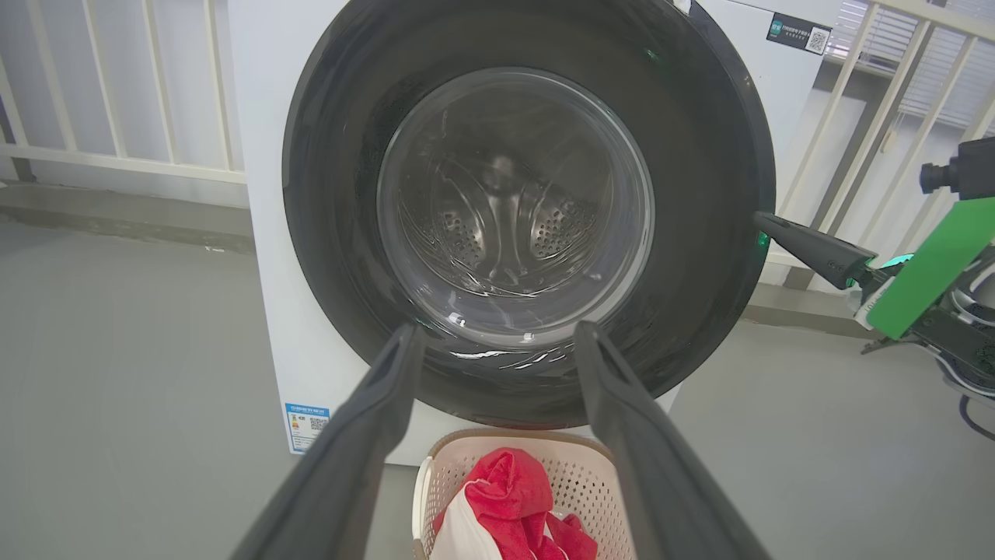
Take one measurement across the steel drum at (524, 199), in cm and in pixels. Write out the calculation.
True span ≈ 32.2 cm
Edges: (391, 271), (635, 141)
Span in pixels = √((635 − 391)² + (271 − 141)²) = 276 px
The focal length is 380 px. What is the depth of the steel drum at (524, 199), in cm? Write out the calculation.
Depth = focal length × true span / span in pixels = 380 × 32.2 / 276 = 44.3 cm
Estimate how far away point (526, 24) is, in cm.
32.8
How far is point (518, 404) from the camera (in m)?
0.505
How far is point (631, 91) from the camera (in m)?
0.353
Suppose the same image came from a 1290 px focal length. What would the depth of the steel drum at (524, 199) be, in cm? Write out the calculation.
Depth = focal length × true span / span in pixels = 1290 × 32.2 / 276 = 150.5 cm
